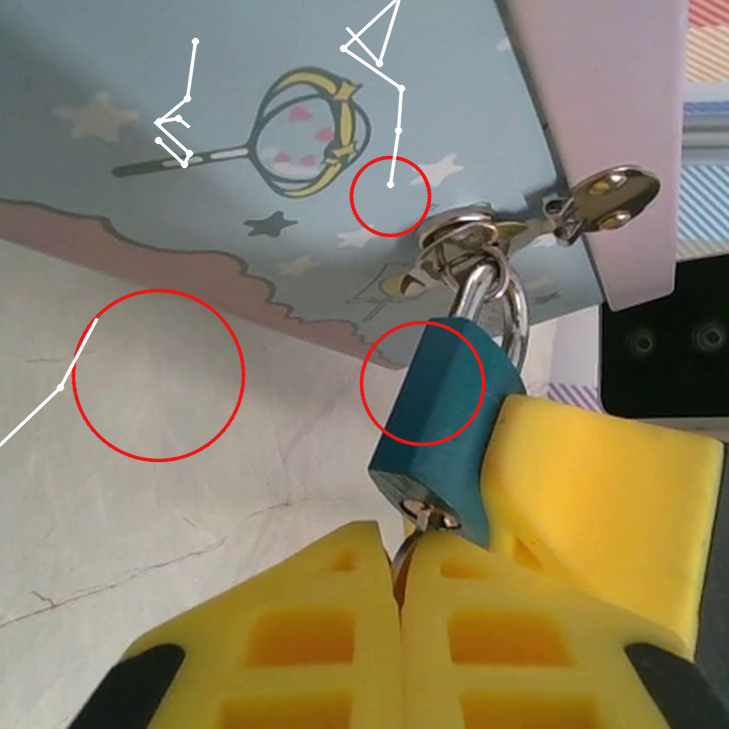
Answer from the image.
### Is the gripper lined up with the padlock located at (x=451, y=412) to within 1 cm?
Nope.

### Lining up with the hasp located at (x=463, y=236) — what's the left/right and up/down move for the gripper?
Move 0.9 cm right and 3.7 cm up.

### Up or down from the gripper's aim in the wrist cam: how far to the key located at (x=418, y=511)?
The key located at (x=418, y=511) is 0.8 cm up.

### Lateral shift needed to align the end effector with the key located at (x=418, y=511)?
Should be 0.2 cm right.

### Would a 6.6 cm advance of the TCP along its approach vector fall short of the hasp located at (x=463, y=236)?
Nope.

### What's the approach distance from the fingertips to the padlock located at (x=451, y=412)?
Roughly 0.5 cm ahead of the tips.

